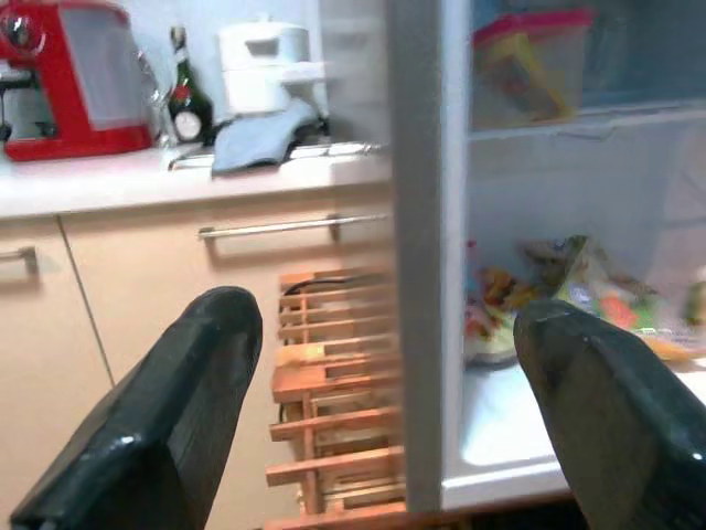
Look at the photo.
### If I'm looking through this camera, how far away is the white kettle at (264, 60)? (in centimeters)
86.3

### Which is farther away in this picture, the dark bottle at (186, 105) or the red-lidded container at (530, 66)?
dark bottle

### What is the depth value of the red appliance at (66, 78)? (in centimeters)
85.2

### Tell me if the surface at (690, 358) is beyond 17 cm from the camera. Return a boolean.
true

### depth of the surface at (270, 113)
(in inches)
35.2

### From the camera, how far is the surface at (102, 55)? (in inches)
34.1

